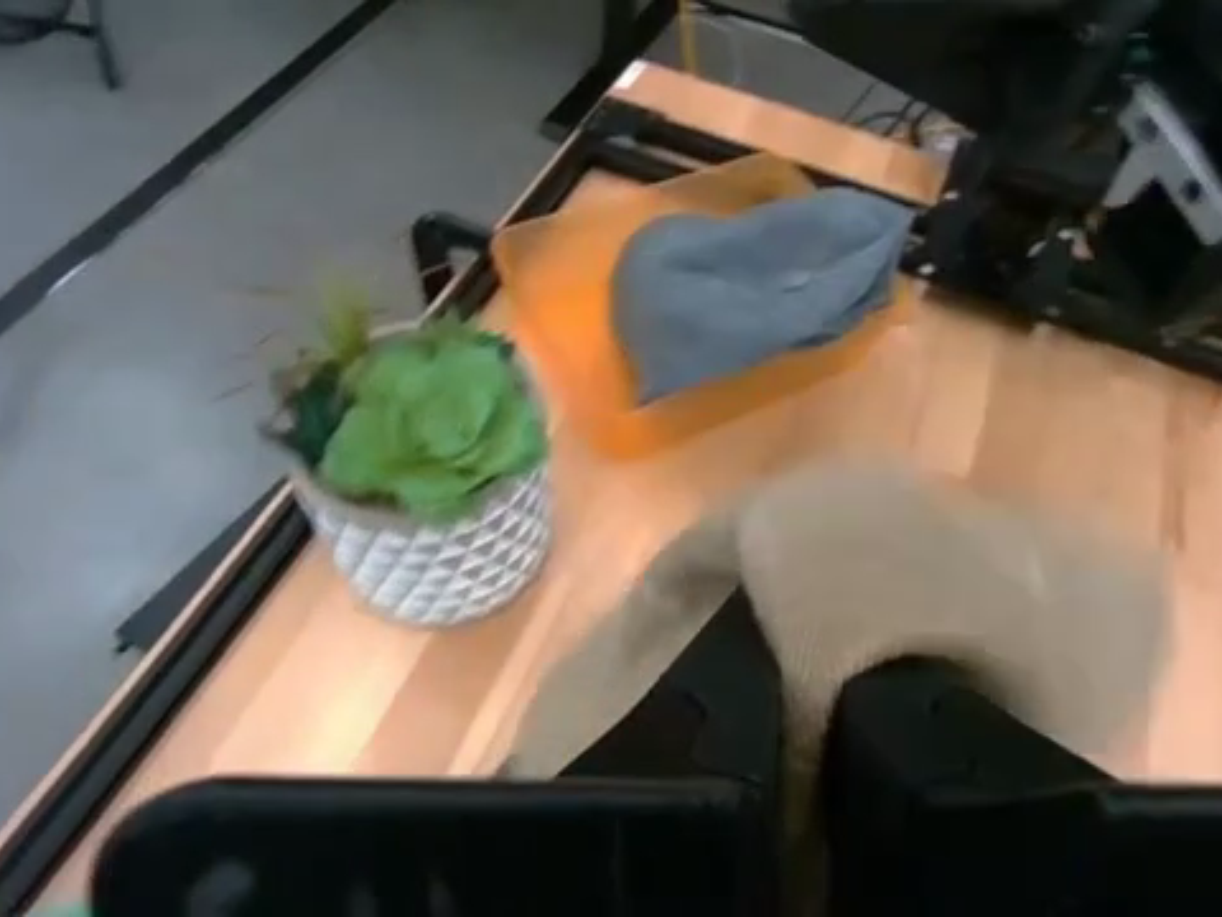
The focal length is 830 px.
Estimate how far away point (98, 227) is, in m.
1.766
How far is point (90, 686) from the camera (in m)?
1.254
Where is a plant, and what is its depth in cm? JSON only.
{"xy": [413, 424], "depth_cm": 38.4}
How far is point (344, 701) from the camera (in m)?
0.464
